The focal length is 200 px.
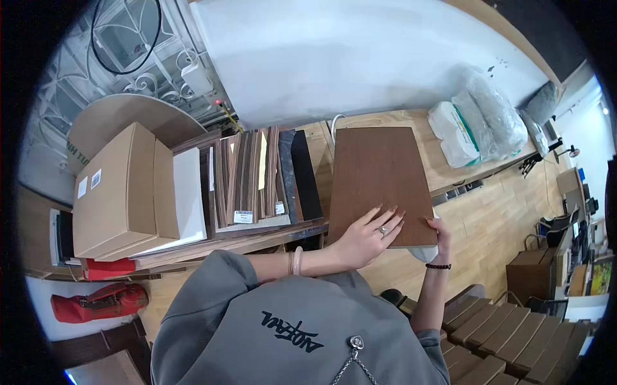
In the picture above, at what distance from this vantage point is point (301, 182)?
0.443 meters

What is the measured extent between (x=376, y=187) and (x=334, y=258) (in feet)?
0.609

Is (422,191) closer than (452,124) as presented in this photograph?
Yes

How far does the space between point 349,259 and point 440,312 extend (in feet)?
0.869

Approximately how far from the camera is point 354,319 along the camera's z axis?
0.217m

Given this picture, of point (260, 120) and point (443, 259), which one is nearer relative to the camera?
point (443, 259)

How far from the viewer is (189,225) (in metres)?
0.326

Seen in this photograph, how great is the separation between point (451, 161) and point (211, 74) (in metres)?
0.750

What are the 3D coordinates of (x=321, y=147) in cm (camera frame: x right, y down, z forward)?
(0.6, -15.9, 55.0)

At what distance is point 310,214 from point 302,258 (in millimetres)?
127

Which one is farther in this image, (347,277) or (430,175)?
(430,175)

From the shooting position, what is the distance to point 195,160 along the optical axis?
1.153ft

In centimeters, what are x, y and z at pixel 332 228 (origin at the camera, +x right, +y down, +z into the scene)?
(2.6, 5.0, 40.2)

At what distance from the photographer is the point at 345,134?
51.3cm

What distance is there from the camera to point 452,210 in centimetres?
156.6

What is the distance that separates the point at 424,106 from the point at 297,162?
1.679ft

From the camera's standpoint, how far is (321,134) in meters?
0.554

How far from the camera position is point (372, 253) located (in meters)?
0.312

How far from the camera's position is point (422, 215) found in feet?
1.183

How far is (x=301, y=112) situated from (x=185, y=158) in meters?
0.342

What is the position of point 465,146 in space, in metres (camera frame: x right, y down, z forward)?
(0.467, -0.184, 0.486)
